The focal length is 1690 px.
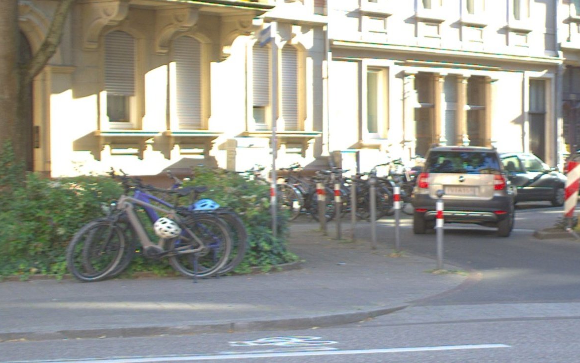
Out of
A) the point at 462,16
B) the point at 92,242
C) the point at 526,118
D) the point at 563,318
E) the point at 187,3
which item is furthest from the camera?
the point at 526,118

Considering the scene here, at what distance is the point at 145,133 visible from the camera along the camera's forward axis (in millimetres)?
35772

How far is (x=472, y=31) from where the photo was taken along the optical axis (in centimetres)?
4658

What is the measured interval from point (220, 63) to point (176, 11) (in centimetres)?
215

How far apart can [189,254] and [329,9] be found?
22.9 metres

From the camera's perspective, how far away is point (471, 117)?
154 ft

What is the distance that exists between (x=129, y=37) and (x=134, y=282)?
17635mm

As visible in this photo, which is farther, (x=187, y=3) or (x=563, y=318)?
(x=187, y=3)

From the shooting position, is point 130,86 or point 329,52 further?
point 329,52

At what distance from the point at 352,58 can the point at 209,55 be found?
17.2ft

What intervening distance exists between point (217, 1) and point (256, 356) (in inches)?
919

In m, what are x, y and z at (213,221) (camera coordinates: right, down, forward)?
(-0.85, 0.45, 18.89)

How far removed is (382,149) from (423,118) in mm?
2658

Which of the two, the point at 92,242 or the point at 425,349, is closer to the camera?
the point at 425,349

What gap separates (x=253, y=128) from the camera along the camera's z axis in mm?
38828

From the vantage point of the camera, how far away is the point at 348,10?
4175cm

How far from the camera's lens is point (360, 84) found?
139 feet

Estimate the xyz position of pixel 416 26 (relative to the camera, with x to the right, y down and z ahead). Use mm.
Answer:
(3321, -4042, 44369)

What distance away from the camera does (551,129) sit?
50552 mm

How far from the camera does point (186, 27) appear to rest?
36293mm

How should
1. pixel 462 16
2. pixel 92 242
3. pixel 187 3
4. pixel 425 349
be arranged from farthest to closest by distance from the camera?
pixel 462 16, pixel 187 3, pixel 92 242, pixel 425 349

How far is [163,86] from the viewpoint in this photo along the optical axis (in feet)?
119

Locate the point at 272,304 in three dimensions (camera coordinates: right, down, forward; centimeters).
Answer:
(-17, 122, 1695)
